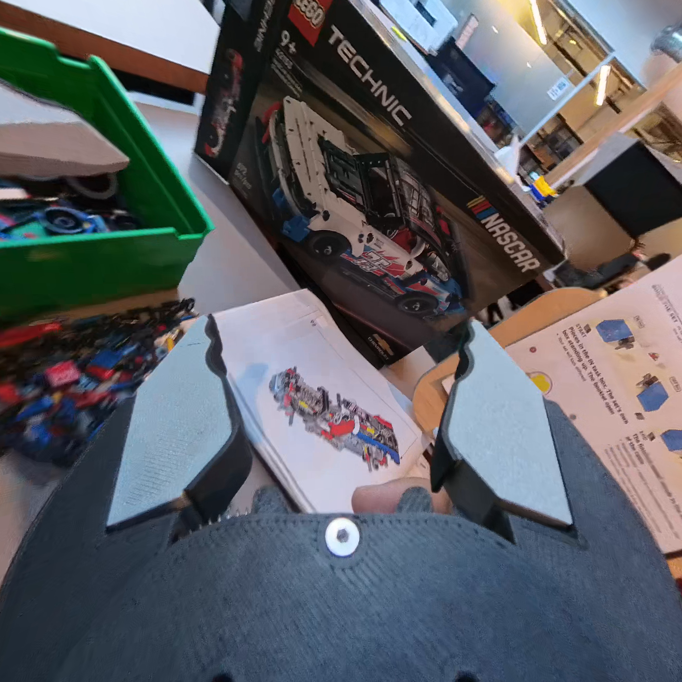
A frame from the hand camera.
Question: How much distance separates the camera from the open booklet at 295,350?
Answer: 0.361 metres

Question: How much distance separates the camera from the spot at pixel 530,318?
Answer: 0.310 metres

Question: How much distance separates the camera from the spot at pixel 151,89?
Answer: 0.445 metres

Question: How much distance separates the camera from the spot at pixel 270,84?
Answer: 0.340 metres

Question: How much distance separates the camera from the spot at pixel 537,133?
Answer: 4.433 metres

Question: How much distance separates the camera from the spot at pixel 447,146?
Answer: 0.282 metres

